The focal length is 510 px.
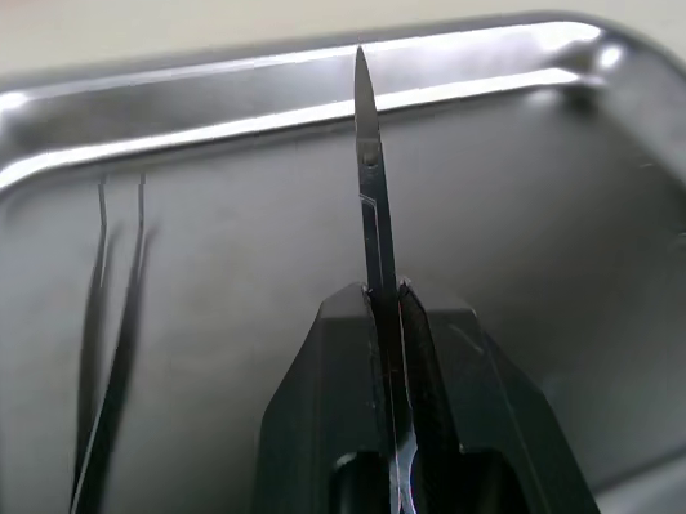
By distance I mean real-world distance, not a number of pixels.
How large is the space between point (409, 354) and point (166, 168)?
12.8 cm

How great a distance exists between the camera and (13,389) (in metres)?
0.133

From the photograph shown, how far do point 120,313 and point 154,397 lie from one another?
29 millimetres

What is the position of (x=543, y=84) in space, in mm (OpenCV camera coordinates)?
(91, -79, 229)

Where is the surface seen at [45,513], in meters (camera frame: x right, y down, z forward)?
(-0.069, 0.060, 0.117)

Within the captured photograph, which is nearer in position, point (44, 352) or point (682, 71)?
point (44, 352)

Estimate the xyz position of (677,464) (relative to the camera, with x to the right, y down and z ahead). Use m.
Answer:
(0.091, 0.057, 0.138)

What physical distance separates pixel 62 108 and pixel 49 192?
28 mm

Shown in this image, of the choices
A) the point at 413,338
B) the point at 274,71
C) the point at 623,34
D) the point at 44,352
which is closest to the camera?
the point at 413,338

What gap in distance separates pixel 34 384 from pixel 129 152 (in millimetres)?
82

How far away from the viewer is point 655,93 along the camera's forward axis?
22.2 centimetres

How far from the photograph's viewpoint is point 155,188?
0.559 ft

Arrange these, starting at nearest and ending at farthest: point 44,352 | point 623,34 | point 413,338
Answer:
point 413,338 → point 44,352 → point 623,34

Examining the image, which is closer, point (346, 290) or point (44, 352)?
point (346, 290)

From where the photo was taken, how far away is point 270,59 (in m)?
0.176

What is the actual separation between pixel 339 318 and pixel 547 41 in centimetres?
19.3

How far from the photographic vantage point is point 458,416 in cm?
6.2

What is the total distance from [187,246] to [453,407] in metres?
0.121

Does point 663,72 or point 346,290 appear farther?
point 663,72

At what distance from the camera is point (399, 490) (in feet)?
0.270

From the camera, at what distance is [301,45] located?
0.588 ft

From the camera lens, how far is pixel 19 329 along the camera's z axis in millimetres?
142

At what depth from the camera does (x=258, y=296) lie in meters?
0.159
